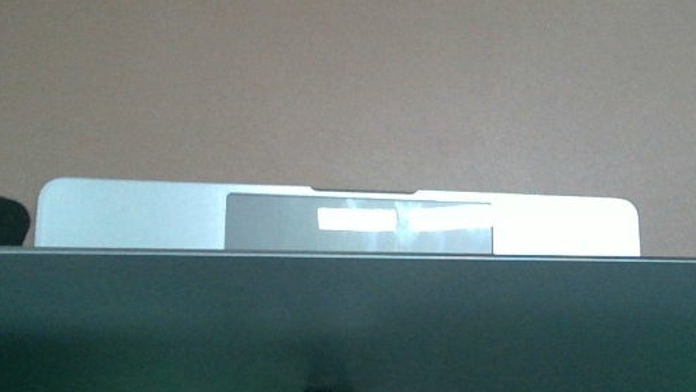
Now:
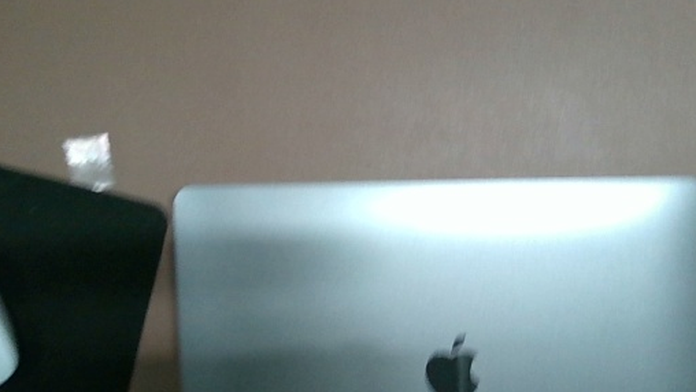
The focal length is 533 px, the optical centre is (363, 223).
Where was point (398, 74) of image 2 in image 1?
[314, 77]
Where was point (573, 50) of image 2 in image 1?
[498, 67]
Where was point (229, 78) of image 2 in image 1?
[124, 67]
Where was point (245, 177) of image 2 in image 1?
[132, 176]
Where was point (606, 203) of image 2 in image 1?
[538, 224]
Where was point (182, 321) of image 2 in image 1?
hidden
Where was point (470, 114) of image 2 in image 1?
[392, 123]
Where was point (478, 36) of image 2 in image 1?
[401, 46]
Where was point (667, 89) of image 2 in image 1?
[593, 113]
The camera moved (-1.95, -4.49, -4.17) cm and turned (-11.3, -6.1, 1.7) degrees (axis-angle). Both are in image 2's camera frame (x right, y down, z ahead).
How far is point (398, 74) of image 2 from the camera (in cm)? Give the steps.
Match in image 1: (314, 77)
Lens distortion: small
Without the rotation = (314, 77) rotated by (11.3, 6.1, -1.7) degrees = (363, -42)
Disparity in y = -42 - 74 = -116 px
Pixels from centre = -42 - 223 = -265 px
Depth = (focal length × move down - pixels from centre × move ahead) / disparity = (533 × (-4.49) - (-265) × (-4.17)) / (-116) = (-2393.17 - 1105.05) / (-116) = -3498.22 / (-116) = 30.2 cm
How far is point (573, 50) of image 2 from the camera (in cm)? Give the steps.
Match in image 1: (498, 67)
Lens distortion: small
Without the rotation = (498, 67) rotated by (11.3, 6.1, -1.7) degrees = (568, -69)
Disparity in y = -69 - 50 = -119 px
Pixels from centre = -69 - 223 = -292 px
Depth = (focal length × move down - pixels from centre × move ahead) / disparity = (533 × (-4.49) - (-292) × (-4.17)) / (-119) = (-2393.17 - 1217.64) / (-119) = -3610.81 / (-119) = 30.3 cm
